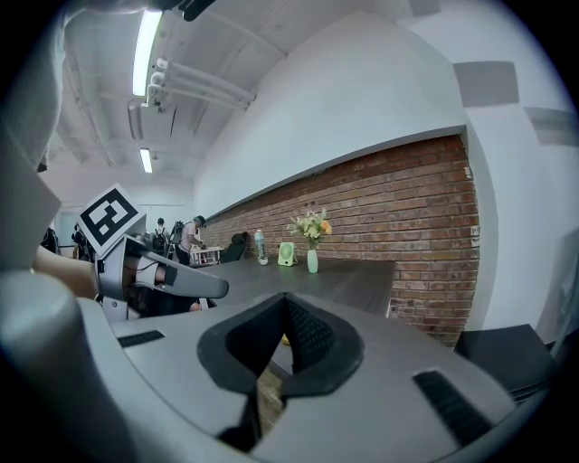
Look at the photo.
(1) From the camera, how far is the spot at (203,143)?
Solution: 258.6 centimetres, roughly.
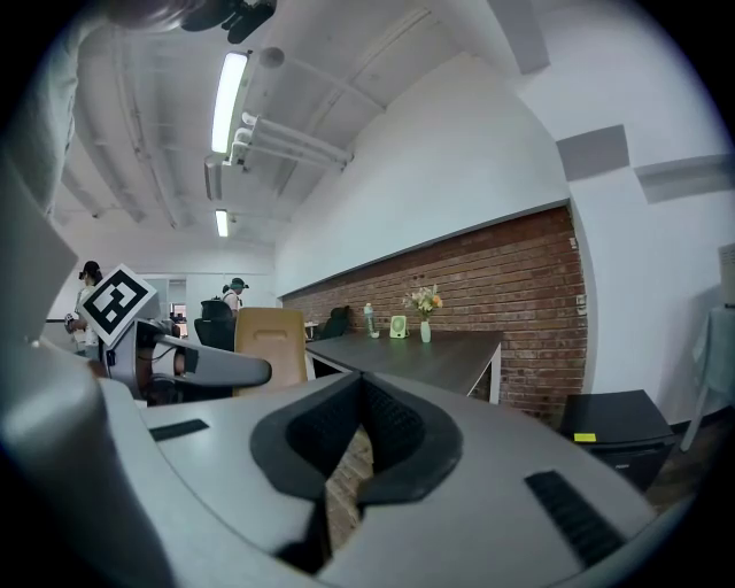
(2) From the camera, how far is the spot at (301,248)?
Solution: 311.6 centimetres, roughly.
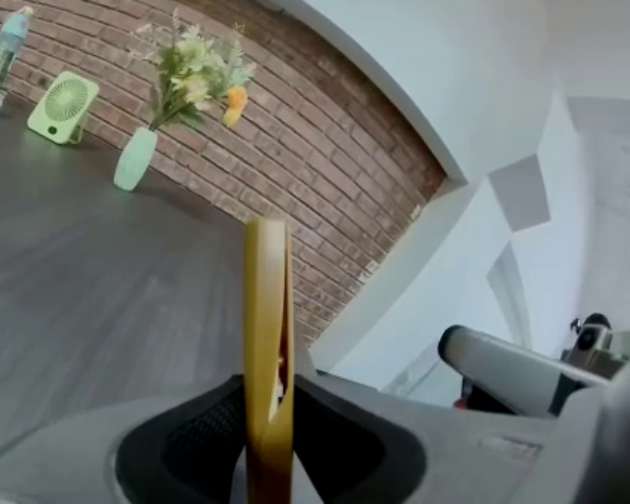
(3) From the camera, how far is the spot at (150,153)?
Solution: 34.3 centimetres, roughly.
